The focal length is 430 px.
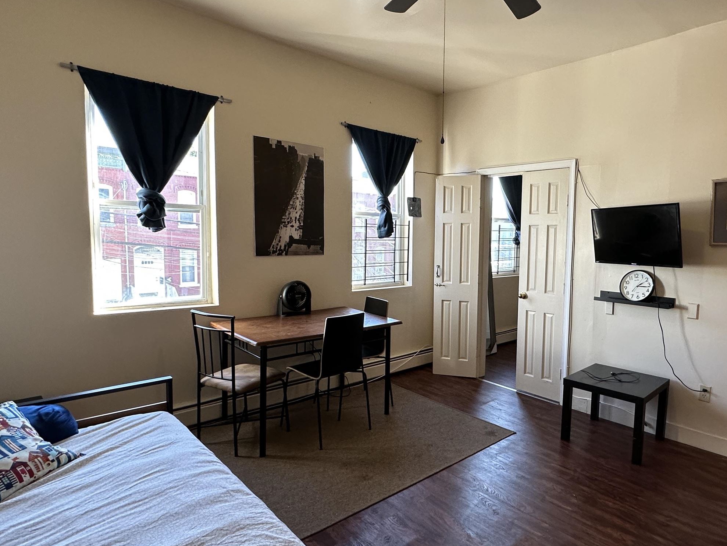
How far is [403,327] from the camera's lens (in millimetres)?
4798

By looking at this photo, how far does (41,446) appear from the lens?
1927 millimetres

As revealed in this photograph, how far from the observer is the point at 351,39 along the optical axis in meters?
3.55

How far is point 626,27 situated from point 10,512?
4.18 meters

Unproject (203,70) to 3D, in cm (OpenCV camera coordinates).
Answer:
(-115, -152, 348)

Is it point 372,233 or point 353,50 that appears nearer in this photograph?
point 353,50

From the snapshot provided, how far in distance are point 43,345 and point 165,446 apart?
1.60 metres

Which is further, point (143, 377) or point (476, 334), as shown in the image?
point (476, 334)

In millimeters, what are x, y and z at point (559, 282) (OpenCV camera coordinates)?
(1854, 91, 3709)

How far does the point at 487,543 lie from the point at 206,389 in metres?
2.45

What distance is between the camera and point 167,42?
334cm

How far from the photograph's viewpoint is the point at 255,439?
11.1ft

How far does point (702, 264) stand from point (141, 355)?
4142 millimetres

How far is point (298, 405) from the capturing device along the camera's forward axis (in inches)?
158

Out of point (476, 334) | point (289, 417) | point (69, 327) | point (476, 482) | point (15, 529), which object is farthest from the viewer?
point (476, 334)

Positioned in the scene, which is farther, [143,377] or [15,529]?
[143,377]

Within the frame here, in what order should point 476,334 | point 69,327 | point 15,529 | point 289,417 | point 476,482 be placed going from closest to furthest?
point 15,529 < point 476,482 < point 69,327 < point 289,417 < point 476,334

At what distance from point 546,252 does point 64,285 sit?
368cm

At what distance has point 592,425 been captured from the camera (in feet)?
10.6

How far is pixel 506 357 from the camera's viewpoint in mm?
5262

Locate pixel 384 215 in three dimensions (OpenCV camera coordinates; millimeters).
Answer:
(270, -584, 4350)

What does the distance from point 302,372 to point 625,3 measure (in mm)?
3433

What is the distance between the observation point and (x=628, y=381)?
113 inches
